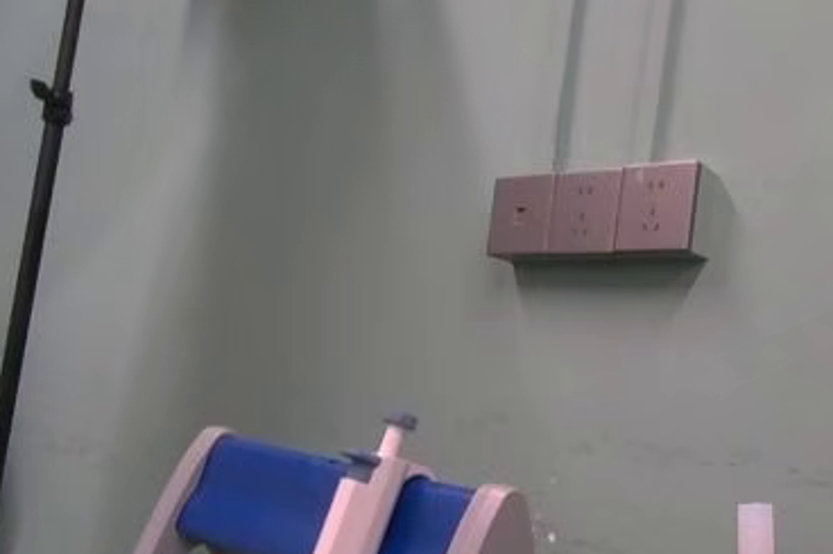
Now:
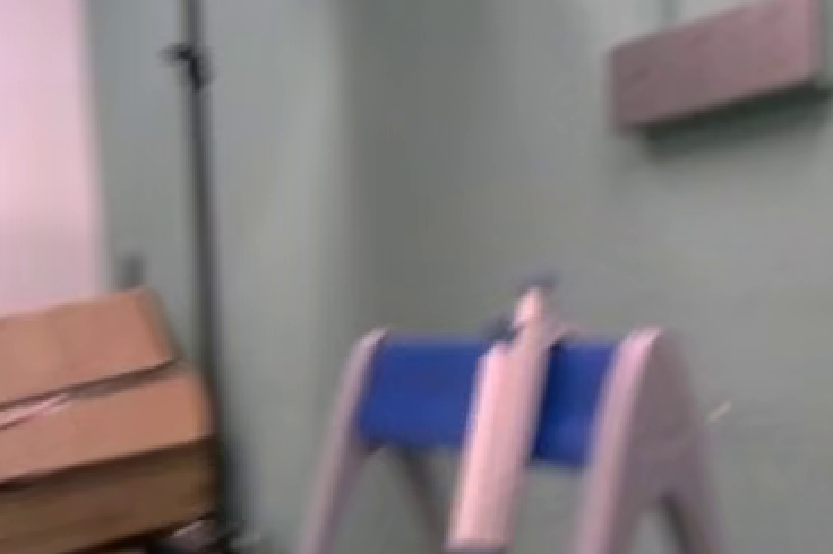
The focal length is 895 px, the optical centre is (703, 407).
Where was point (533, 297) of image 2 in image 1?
[391, 436]
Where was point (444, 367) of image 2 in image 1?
[288, 482]
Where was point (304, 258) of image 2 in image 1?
[136, 310]
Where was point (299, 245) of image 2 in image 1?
[133, 295]
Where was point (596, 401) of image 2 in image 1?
[440, 545]
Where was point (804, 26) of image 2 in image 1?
[681, 203]
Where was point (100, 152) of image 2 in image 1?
out of view
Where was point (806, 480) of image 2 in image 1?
out of view
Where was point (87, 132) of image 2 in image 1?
out of view
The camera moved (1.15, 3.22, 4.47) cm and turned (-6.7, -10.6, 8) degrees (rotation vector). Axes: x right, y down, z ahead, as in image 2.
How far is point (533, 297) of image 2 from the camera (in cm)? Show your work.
Same point in image 1: (391, 436)
Lens distortion: small
Corrected for the turn = (391, 436) rotated by (6.7, 10.6, -8) degrees = (566, 362)
Parallax in y = 362 - 297 = 65 px
Pixels from centre = 362 - 407 = -45 px
Depth = (focal length * move down - pixels from centre * move ahead) / parallax = (895 * 3.22 - (-45) * 4.47) / 65 = (2881.9 - (-201.15)) / 65 = 3083.05 / 65 = 47.4 cm
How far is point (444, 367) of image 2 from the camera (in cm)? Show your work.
Same point in image 1: (288, 482)
Lens distortion: small
Corrected for the turn = (288, 482) rotated by (6.7, 10.6, -8) degrees = (483, 418)
Parallax in y = 418 - 367 = 51 px
Pixels from centre = 418 - 407 = 11 px
Depth = (focal length * move down - pixels from centre * move ahead) / parallax = (895 * 3.22 - 11 * 4.47) / 51 = (2881.9 - 49.17) / 51 = 2832.73 / 51 = 55.5 cm
